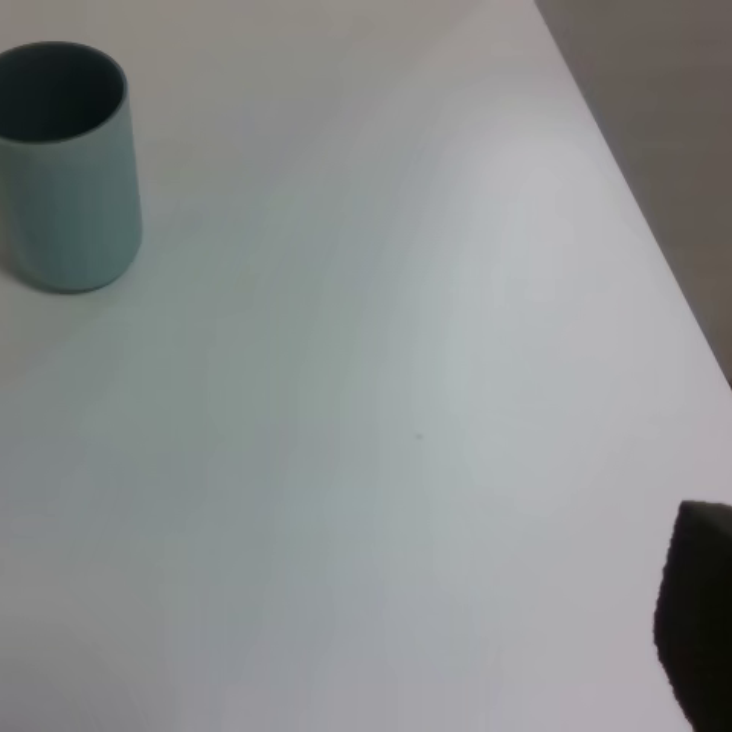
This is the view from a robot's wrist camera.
fingertip-to-teal cup distance (centimeters):
29
